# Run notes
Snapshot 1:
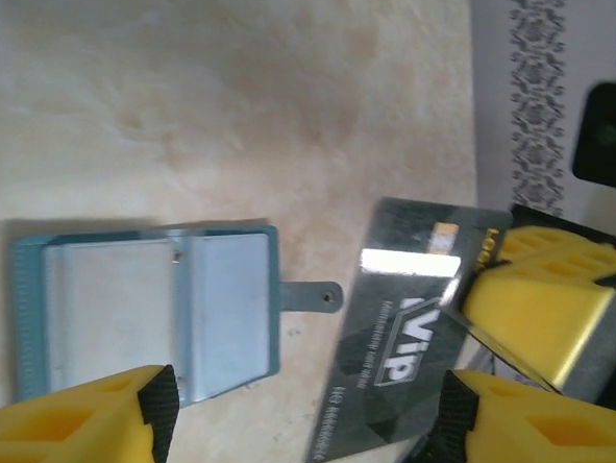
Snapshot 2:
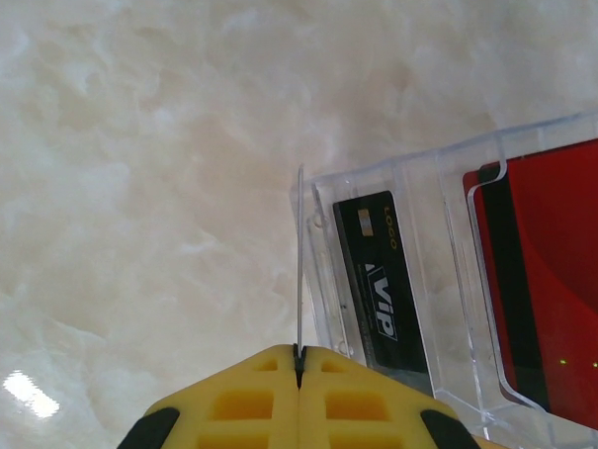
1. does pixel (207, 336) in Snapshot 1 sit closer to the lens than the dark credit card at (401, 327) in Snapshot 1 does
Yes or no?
no
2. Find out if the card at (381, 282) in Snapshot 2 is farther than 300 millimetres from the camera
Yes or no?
no
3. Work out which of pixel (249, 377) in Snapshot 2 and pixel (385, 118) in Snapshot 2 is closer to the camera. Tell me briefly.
Closer: pixel (249, 377) in Snapshot 2
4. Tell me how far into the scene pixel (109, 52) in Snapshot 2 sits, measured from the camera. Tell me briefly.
171 millimetres.
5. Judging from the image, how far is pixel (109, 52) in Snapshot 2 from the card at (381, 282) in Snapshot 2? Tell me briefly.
Looks like 154 millimetres.
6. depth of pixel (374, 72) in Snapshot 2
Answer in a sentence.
The depth is 186 millimetres.
